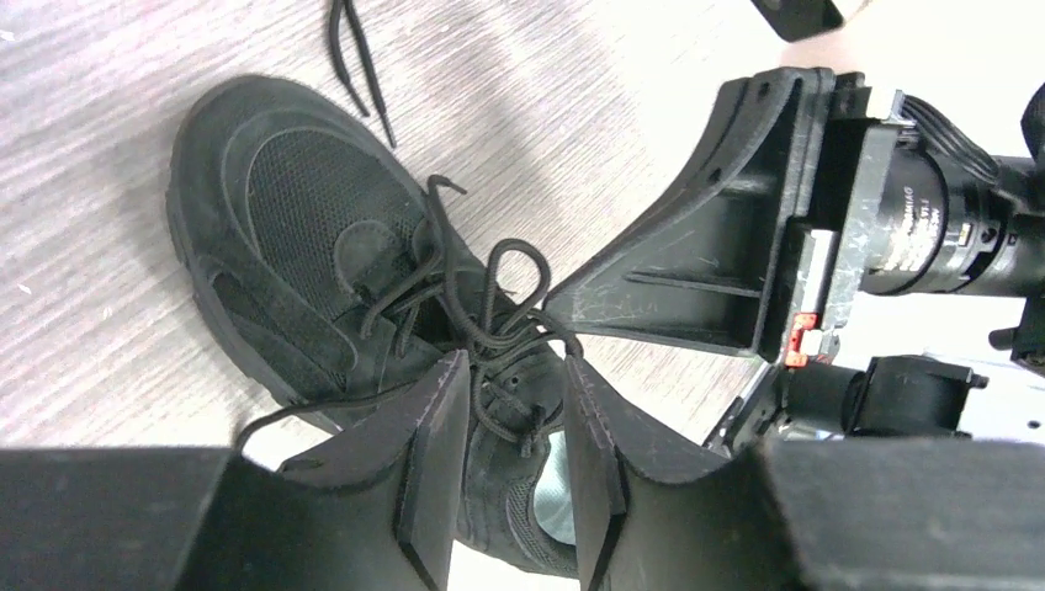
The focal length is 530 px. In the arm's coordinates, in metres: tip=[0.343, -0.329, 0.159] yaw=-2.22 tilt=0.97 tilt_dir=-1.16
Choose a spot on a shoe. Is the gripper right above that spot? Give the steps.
Shoe: at (346, 289)
Spot straight below the gripper: (412, 336)
Offset right in the image ≈ -0.023 m
Offset up in the image ≈ 0.017 m
Image right, in the arm's axes = (cos(yaw), sin(yaw)) = (cos(-2.22), sin(-2.22)) = (-0.605, -0.797)
Image up, in the arm's axes = (-sin(yaw), cos(yaw)) = (0.797, -0.605)
Move = offset right × image right + offset up × image up = -0.023 × (-0.605, -0.797) + 0.017 × (0.797, -0.605) = (0.027, 0.008) m
Target = tip + move = (0.343, -0.329) + (0.027, 0.008) = (0.370, -0.321) m
Distance to move = √(0.027² + 0.008²) = 0.028 m
Lined up (within 0.02 m)? 0.028 ≥ 0.02, so no
